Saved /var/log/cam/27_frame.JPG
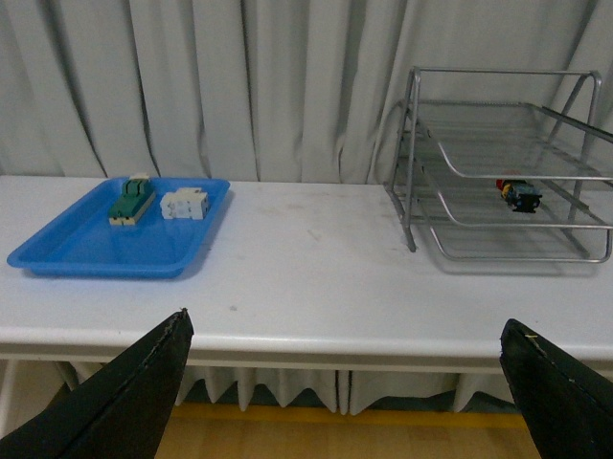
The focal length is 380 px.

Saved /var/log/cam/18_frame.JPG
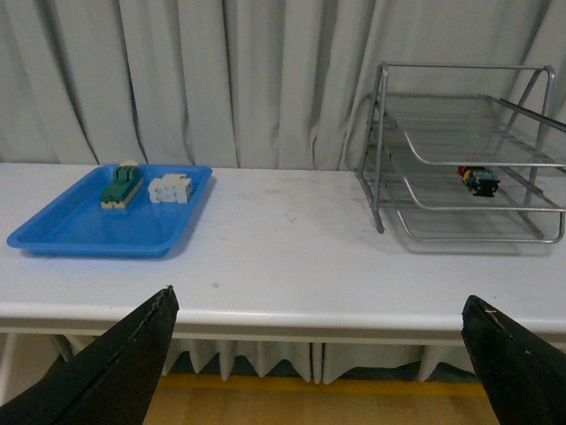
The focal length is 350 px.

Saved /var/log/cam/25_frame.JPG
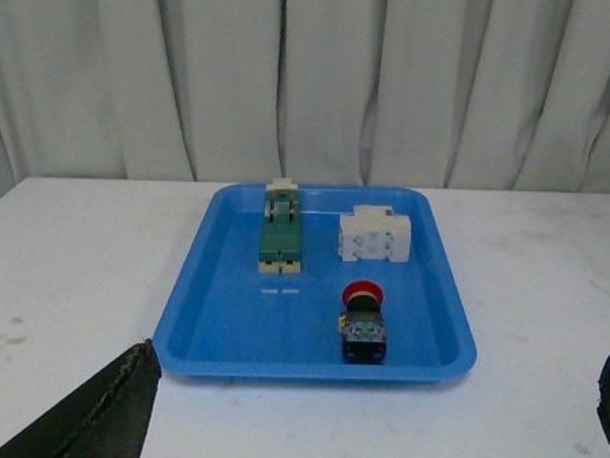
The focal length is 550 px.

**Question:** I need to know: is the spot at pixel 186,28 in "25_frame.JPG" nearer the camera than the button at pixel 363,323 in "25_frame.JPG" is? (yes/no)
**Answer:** no

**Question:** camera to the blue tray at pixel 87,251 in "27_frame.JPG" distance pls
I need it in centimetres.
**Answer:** Depth: 60.6 centimeters.

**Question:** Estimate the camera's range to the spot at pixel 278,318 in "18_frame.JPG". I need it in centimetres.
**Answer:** The spot at pixel 278,318 in "18_frame.JPG" sits about 44.8 centimeters away.

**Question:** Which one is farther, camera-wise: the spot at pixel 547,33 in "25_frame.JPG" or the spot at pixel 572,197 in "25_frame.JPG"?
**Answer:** The spot at pixel 572,197 in "25_frame.JPG", I'd say.

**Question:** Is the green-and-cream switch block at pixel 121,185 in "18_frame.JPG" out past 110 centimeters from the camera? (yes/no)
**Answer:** no

